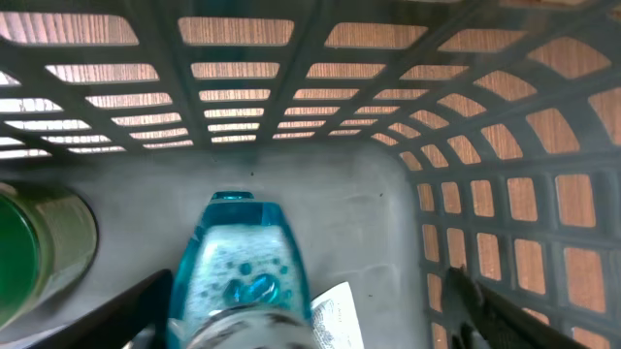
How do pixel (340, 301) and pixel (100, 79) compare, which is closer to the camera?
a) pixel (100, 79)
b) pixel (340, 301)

a)

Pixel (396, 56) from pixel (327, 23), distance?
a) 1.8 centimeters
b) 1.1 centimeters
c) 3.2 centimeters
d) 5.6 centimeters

c)

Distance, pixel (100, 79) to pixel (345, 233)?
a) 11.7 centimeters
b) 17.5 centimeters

b)

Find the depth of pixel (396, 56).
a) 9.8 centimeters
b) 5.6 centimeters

a)

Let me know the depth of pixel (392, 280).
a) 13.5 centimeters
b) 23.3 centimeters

b)

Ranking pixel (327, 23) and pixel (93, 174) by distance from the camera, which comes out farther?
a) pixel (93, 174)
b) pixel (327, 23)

a)

